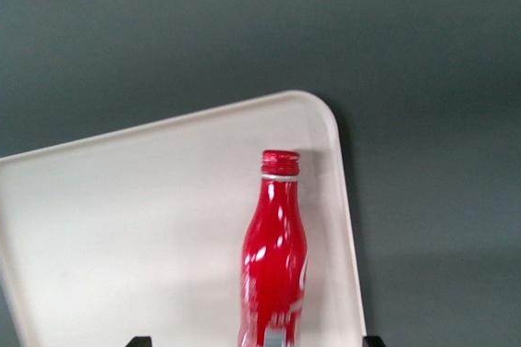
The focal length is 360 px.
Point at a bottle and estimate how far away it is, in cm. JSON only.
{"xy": [274, 245], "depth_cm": 26.4}
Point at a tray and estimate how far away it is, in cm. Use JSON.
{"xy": [116, 229], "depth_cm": 34.1}
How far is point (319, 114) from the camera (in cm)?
27.7
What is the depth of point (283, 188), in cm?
26.5
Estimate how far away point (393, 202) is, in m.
0.277
